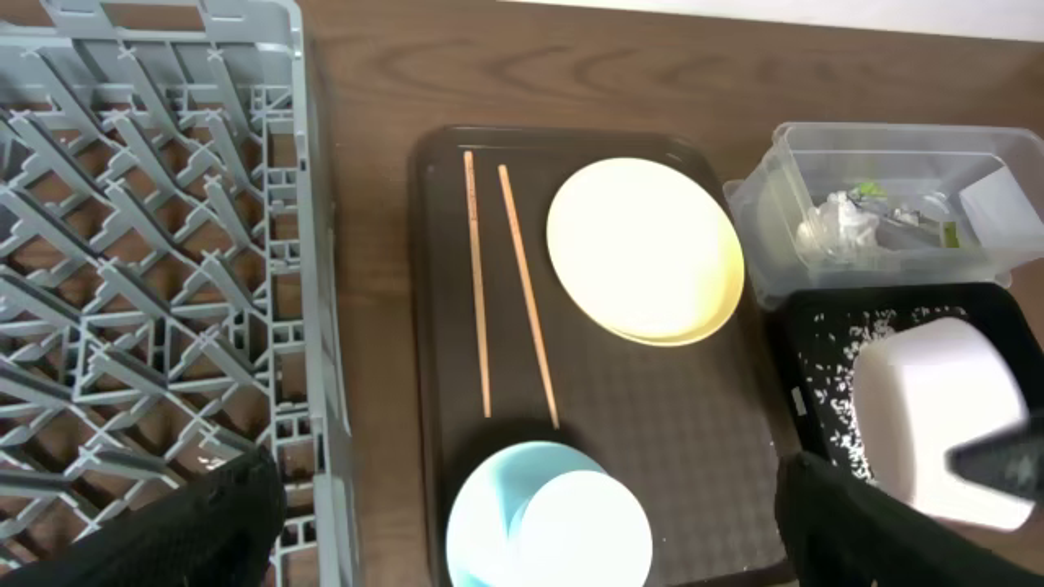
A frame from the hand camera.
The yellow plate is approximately one hundred eighty-six millimetres in width.
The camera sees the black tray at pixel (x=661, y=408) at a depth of four hundred twenty-nine millimetres.
